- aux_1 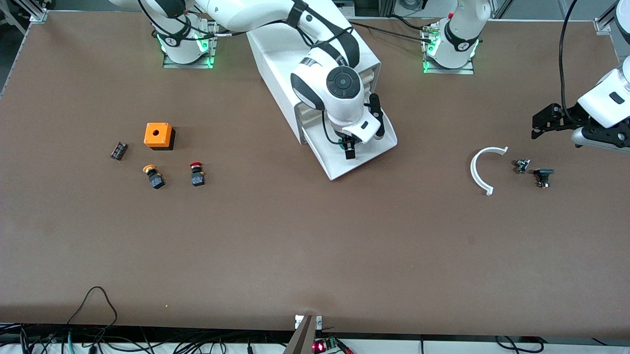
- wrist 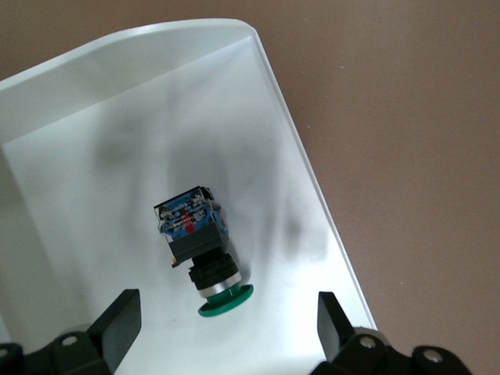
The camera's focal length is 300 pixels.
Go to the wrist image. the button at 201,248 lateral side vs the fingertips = left
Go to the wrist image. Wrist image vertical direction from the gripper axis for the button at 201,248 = up
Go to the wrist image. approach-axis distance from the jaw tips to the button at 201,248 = 25 mm
